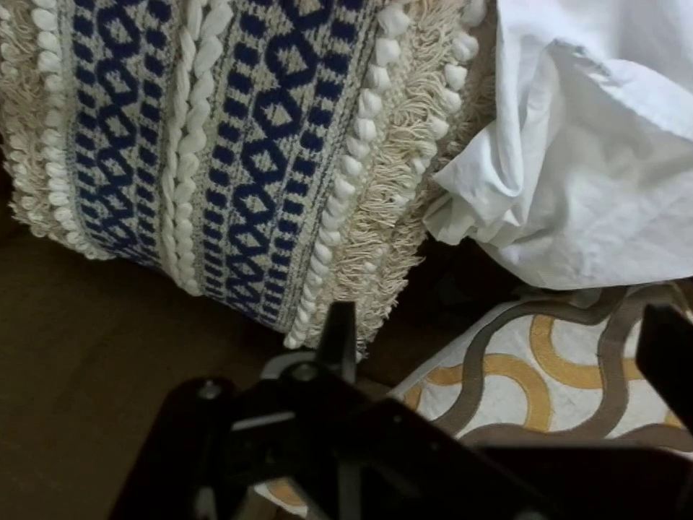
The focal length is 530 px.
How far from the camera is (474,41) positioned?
0.350 metres

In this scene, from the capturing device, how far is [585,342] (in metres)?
0.472

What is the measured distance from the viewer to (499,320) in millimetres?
522

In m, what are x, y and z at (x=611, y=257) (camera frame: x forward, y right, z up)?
(0.416, 0.217, 0.002)

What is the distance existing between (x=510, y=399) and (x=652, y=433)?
0.431ft

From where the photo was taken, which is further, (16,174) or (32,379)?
(32,379)

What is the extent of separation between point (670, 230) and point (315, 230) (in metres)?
0.289

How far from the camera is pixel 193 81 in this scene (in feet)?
1.373

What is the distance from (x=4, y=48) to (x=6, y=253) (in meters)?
0.397

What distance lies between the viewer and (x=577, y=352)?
1.549ft

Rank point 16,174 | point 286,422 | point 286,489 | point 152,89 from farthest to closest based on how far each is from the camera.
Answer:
1. point 16,174
2. point 286,489
3. point 152,89
4. point 286,422

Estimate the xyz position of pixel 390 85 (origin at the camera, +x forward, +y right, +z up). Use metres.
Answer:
(0.374, 0.032, 0.123)

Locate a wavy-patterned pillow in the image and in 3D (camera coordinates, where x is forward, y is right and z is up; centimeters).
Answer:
(572, 353), at (47.3, 20.9, -8.7)

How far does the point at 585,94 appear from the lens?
1.090 feet

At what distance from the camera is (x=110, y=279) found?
78.6 cm

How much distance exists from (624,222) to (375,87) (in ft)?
0.723

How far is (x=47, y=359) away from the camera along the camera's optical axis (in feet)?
2.356

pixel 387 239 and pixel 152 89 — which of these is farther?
pixel 387 239

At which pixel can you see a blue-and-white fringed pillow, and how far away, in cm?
(269, 158), 43.1 cm
